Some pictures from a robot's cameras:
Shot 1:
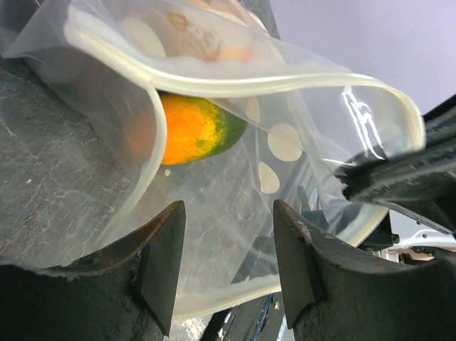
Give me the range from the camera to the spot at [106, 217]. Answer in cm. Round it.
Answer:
Roughly 20 cm from the viewpoint.
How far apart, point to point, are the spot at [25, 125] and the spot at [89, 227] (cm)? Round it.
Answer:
That's roughly 7 cm.
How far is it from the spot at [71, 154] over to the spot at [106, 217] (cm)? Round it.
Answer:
Approximately 5 cm.
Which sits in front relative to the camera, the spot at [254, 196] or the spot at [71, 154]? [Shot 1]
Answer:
The closer one is the spot at [71, 154].
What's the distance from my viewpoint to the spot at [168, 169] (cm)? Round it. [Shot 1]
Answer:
About 26 cm.
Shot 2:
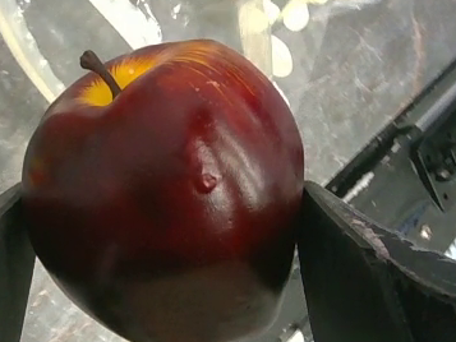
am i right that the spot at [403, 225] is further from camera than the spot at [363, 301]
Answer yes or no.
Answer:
yes
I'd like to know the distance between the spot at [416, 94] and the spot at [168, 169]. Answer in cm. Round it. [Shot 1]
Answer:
55 cm or so.
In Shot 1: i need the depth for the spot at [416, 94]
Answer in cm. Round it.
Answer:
Around 56 cm.
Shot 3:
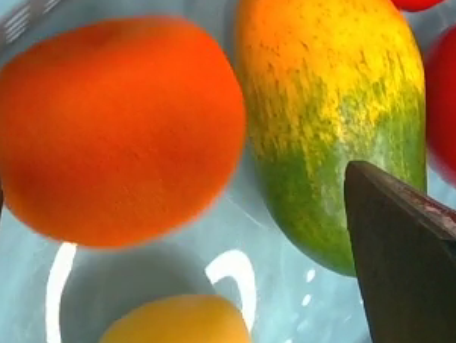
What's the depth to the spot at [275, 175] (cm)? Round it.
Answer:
Its depth is about 20 cm.
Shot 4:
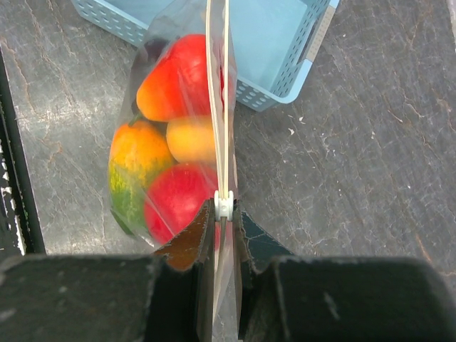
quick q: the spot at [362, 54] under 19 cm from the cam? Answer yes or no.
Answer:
no
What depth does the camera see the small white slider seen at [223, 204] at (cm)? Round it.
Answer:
It's roughly 14 cm from the lens.
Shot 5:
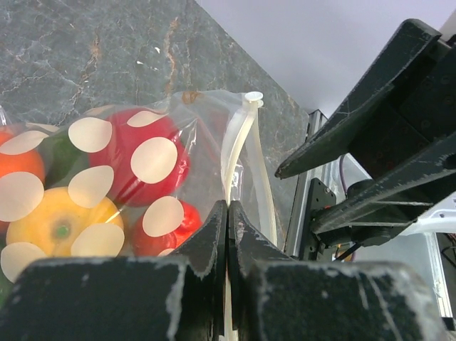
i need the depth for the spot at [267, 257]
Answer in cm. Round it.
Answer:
Roughly 8 cm from the viewpoint.
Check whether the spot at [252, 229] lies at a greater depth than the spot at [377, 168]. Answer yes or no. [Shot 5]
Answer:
no
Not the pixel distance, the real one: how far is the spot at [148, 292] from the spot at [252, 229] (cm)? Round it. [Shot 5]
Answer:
Looks like 7 cm.
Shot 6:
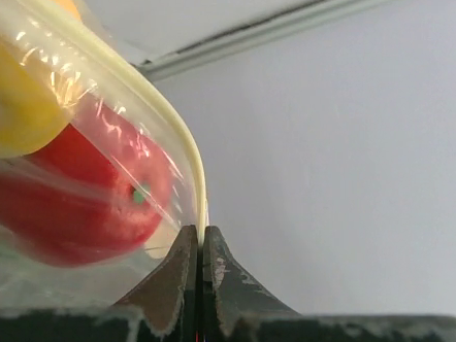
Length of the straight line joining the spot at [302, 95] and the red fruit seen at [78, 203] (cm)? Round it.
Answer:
Estimated: 62 cm.
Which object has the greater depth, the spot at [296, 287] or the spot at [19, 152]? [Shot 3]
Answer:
Looks like the spot at [296, 287].
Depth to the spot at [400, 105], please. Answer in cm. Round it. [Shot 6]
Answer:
The depth is 72 cm.
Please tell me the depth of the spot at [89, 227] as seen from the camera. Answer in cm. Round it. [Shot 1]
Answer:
That's 19 cm.
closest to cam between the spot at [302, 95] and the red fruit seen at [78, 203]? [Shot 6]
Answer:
The red fruit seen at [78, 203], it seems.
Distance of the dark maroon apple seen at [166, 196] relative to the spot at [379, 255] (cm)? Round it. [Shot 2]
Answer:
approx 4 cm
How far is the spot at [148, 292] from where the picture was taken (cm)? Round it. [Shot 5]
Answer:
The camera is 3 cm from the spot at [148, 292].
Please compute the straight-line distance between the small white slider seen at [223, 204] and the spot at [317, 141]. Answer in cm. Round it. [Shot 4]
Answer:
Looks like 32 cm.
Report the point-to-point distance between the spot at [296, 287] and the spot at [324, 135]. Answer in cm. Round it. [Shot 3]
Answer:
They're about 9 cm apart.
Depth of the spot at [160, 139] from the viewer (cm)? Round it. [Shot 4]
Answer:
About 23 cm.
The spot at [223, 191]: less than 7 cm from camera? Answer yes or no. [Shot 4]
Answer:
no
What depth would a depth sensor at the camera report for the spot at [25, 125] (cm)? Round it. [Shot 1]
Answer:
That's 16 cm.
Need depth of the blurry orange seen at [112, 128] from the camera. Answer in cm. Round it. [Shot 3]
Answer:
About 14 cm from the camera.
